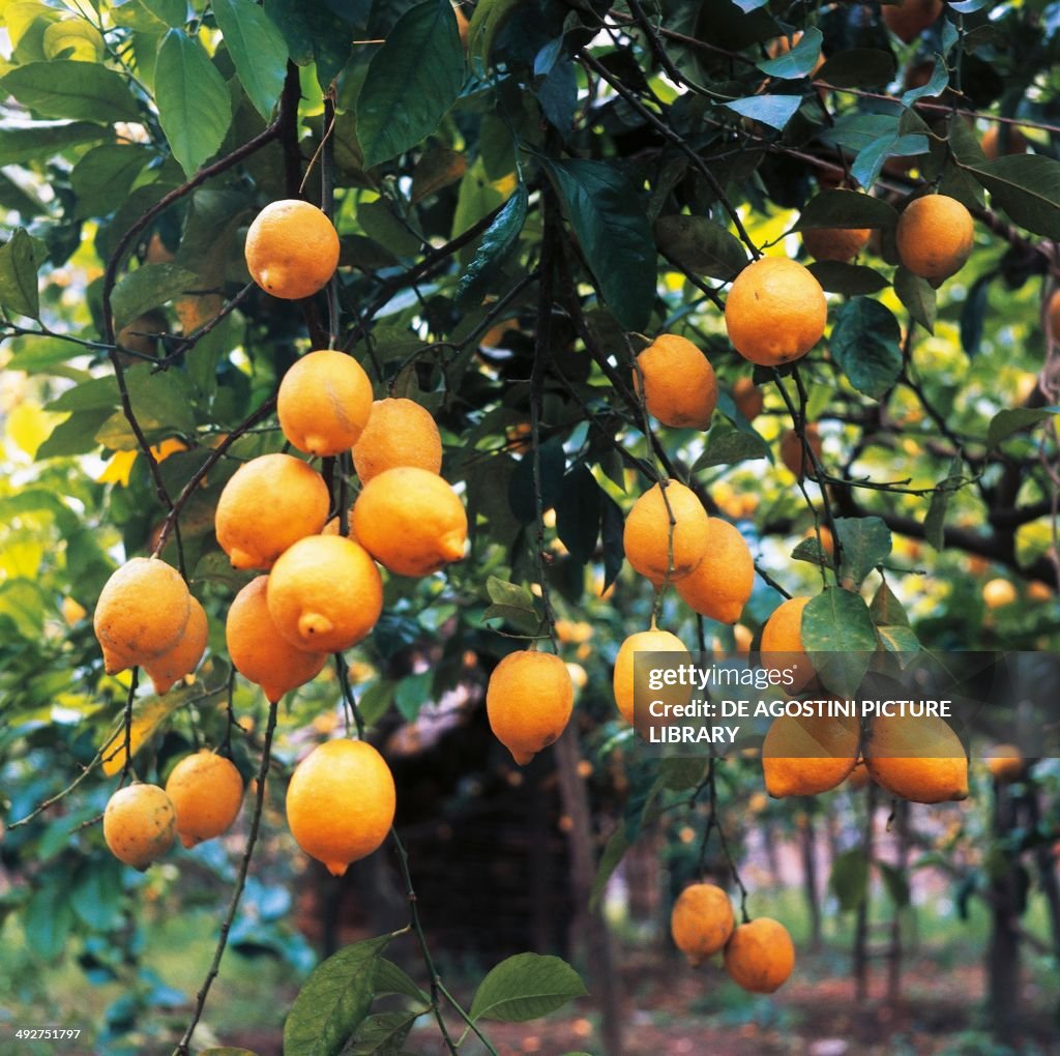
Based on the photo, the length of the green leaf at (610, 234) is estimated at 5 inches.
